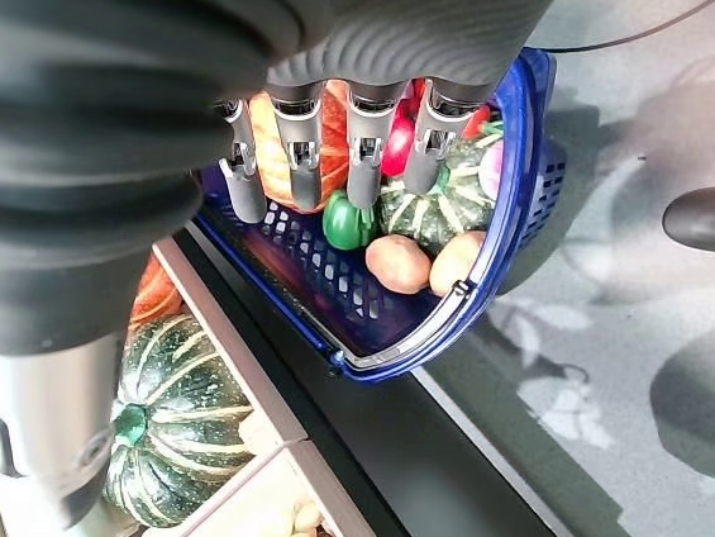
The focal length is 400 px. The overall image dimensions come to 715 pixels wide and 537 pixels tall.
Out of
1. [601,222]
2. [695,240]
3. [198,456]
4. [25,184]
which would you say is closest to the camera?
[25,184]

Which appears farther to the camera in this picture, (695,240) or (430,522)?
(695,240)

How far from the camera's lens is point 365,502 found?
1.141 feet

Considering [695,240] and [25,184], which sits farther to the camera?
[695,240]

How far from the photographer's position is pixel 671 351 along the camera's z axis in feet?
1.901

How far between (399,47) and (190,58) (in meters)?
0.049

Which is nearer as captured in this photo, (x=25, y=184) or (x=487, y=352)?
(x=25, y=184)

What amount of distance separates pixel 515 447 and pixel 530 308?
0.258 metres

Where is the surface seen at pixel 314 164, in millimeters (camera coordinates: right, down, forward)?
(-17, -41, 160)

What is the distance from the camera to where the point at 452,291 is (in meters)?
0.324

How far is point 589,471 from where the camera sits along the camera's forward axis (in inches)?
25.98

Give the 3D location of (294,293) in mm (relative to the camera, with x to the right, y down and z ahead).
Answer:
(-74, 28, 460)

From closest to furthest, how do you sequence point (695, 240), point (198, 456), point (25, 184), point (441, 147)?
point (25, 184), point (441, 147), point (198, 456), point (695, 240)

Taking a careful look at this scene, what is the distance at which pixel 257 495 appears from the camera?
0.354 m

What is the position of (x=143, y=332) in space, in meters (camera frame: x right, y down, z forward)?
(-0.236, 0.070, 0.427)

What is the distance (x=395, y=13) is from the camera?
7.4 cm

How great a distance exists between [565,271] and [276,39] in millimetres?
674

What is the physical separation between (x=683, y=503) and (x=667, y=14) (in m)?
0.664

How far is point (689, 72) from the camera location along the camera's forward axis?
1.744 feet

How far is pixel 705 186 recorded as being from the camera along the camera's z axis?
53.5 cm

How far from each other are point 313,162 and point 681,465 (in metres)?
0.722

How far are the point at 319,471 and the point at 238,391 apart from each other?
0.379 feet

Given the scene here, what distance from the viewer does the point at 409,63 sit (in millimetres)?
91
